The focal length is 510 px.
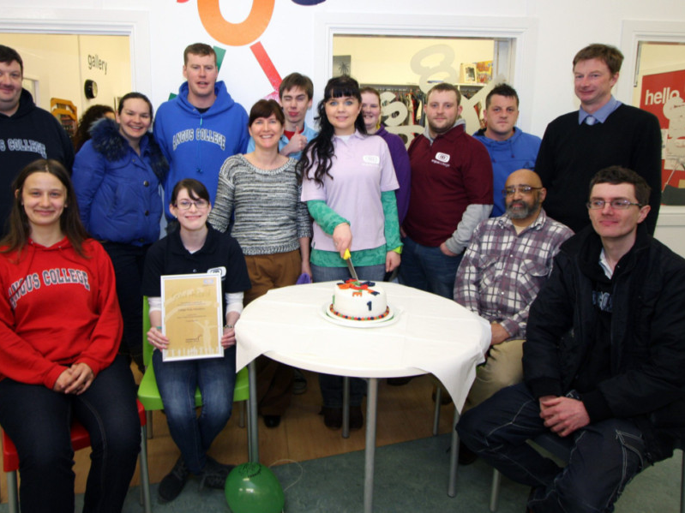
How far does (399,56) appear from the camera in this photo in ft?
13.8

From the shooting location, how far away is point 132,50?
312 cm

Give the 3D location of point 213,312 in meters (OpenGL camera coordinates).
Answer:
(-0.51, -0.22, -2.00)

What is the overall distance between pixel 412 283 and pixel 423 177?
619 millimetres

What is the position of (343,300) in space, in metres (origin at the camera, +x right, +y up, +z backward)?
(0.00, -0.16, -1.87)

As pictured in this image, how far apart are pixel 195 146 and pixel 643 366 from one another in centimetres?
228

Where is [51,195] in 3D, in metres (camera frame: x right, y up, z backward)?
(-1.09, 0.23, -1.86)

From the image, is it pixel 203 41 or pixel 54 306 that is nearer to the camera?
pixel 54 306

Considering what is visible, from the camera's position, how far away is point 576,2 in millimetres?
3480

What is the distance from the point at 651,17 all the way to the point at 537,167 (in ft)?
5.62

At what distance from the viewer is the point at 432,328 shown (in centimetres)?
186

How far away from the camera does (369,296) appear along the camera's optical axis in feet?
6.09

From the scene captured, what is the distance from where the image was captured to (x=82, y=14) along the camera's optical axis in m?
3.02

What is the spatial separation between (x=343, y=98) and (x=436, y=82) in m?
1.32

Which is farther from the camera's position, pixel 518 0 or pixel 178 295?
pixel 518 0

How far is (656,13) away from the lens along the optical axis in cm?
358

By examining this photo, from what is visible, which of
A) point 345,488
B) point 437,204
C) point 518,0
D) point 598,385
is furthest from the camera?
point 518,0

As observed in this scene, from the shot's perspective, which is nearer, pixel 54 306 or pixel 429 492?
pixel 54 306

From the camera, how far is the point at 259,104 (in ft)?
8.00

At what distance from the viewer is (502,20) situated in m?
3.41

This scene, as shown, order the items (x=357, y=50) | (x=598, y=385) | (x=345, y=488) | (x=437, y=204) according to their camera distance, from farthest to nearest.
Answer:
(x=357, y=50) > (x=437, y=204) > (x=345, y=488) > (x=598, y=385)

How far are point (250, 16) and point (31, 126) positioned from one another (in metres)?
1.51

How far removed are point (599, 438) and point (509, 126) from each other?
1901mm
